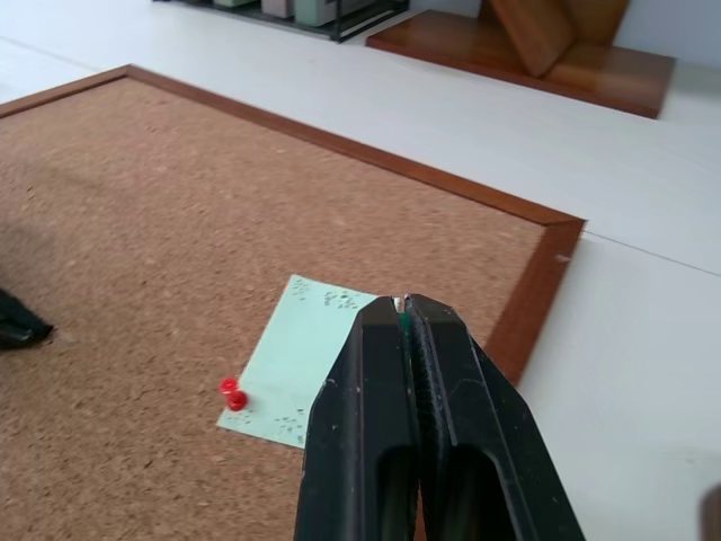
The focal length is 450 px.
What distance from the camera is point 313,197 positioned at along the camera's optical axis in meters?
0.254

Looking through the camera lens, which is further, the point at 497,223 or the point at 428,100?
the point at 428,100

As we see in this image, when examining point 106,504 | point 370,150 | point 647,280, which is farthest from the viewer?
point 370,150

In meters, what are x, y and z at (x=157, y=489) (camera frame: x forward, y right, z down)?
(0.136, -0.062, 0.068)

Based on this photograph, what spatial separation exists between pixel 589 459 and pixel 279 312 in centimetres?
13.1

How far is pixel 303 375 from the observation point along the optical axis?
0.169 metres

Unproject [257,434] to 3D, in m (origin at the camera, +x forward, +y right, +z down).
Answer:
(0.151, -0.033, 0.056)

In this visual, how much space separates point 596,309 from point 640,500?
0.088m

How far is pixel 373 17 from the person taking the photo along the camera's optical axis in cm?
55.6

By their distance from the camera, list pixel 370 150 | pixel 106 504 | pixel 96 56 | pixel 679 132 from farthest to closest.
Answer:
pixel 96 56 → pixel 679 132 → pixel 370 150 → pixel 106 504

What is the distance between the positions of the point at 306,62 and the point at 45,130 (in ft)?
0.792

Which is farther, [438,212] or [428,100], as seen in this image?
[428,100]

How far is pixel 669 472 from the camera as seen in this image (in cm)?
15.7

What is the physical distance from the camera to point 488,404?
2.50 inches

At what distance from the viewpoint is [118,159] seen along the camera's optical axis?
10.85 inches

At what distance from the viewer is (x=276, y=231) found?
23.0 cm

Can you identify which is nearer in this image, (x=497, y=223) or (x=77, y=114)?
(x=497, y=223)

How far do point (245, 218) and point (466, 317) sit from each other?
0.413 feet

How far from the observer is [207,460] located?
0.471ft

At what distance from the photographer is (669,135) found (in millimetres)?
362

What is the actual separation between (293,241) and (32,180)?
0.164 meters

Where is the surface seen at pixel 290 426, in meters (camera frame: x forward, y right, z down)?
(0.154, -0.023, 0.054)

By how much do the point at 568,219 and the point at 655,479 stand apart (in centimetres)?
13.9
